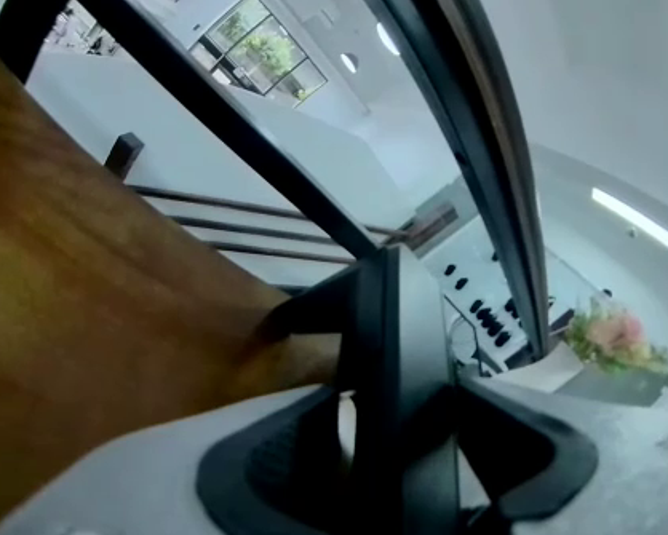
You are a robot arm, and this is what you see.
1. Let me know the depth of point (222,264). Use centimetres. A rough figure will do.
I'd say 21cm.
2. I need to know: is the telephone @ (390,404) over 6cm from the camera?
yep
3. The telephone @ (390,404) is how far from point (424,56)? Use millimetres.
Close to 298mm.
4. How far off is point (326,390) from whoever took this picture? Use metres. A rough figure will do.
Roughly 0.10m.
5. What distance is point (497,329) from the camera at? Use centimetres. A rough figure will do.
Estimated at 327cm.
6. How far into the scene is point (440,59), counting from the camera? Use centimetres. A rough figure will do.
18cm.
